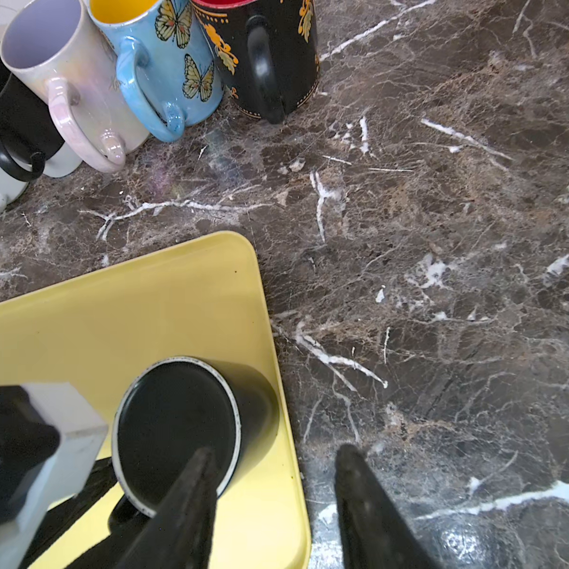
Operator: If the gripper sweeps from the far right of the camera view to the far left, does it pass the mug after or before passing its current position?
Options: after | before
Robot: after
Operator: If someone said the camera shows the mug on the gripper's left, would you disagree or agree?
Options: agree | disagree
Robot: agree
